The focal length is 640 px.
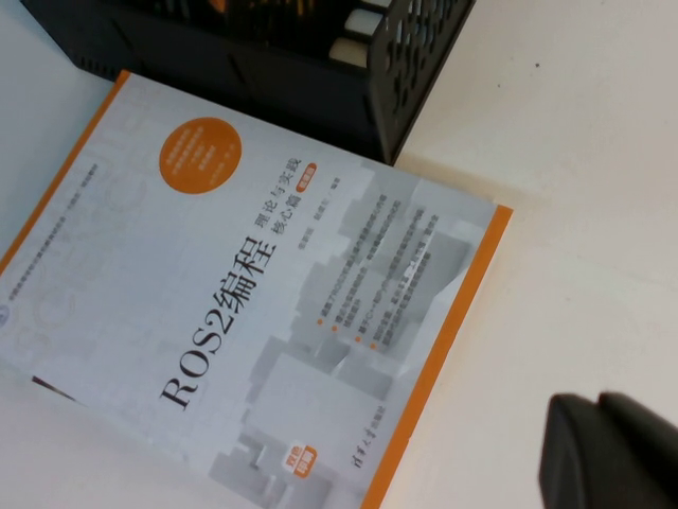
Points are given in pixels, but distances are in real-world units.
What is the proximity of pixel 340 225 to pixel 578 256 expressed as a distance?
132 mm

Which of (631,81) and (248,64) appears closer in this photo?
(248,64)

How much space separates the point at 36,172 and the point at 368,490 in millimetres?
312

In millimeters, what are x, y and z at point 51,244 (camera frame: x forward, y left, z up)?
(381, 167, 14)

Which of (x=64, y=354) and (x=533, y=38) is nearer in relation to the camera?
(x=64, y=354)

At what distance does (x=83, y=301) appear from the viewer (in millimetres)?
365

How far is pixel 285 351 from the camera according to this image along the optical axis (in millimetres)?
332

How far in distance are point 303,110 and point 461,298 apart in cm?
14.1

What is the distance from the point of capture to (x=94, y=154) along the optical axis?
39.7 centimetres

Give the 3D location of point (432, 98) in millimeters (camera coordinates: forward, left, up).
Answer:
(410, -62, 108)

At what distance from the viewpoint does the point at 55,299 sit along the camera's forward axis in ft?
1.21

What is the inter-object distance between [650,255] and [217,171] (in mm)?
245

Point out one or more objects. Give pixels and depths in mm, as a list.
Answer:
- orange-edged white book [265, 308]: 343 mm

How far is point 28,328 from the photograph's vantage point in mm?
367

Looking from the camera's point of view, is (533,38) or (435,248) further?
(533,38)

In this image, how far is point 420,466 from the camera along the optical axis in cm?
32.9

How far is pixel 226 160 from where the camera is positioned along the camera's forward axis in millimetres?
381

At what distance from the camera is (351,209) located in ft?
1.16
